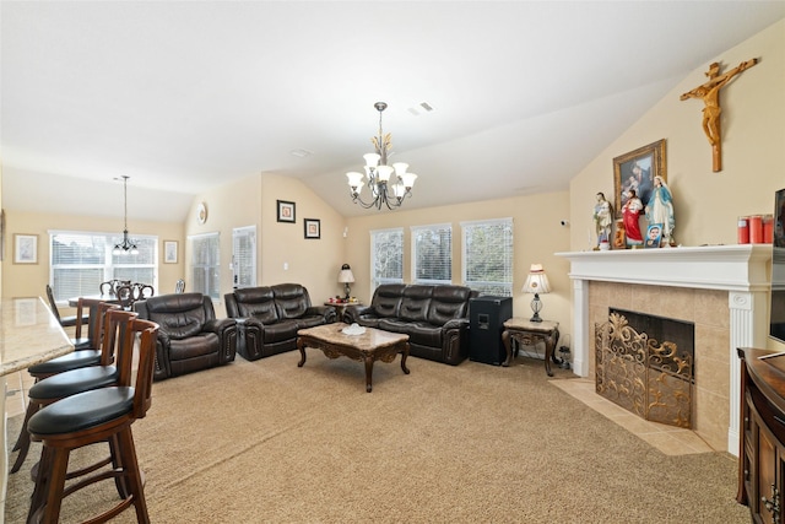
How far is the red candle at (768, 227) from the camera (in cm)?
222.1
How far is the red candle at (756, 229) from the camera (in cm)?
223.0
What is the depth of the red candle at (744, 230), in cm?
228.3
